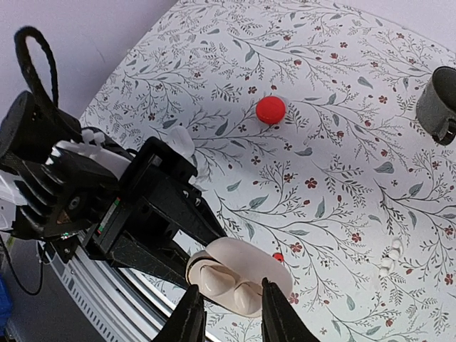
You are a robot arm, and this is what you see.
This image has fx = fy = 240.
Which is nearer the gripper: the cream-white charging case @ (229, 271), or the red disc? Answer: cream-white charging case
